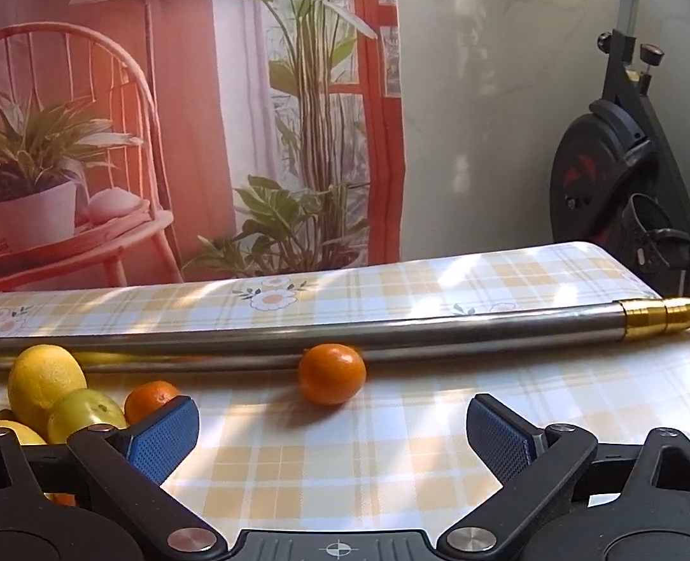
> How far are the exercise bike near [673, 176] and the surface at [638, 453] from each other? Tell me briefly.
Straight line: 0.916m.
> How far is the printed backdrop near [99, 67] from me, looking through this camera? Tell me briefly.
Estimated at 0.576m.
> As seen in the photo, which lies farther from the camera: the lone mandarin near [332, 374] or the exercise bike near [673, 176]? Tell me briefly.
The exercise bike is more distant.
